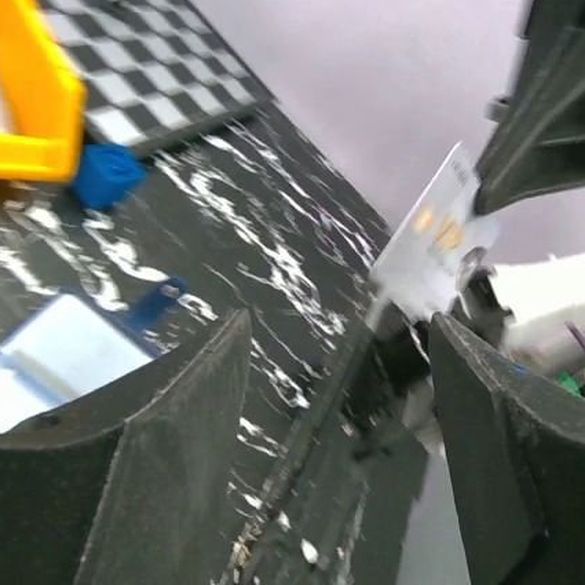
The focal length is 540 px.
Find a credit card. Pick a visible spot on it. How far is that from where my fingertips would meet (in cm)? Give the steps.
Where the fingertips would meet: at (338, 325), depth ~ 14.9 cm
Credit card: at (438, 248), depth ~ 20.6 cm
Ahead = object depth - fingertip depth = 20.6 - 14.9 = 5.7 cm
Right of the fingertips ~ 3.7 cm
Down from the fingertips ~ -2.2 cm
Total distance = sqrt(ahead**2 + right**2 + down**2) = sqrt(5.7**2 + 3.7**2 + (-2.2)**2) = 7.1 cm
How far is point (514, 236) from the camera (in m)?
0.777
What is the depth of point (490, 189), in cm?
20.9
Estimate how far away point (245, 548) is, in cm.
36.1
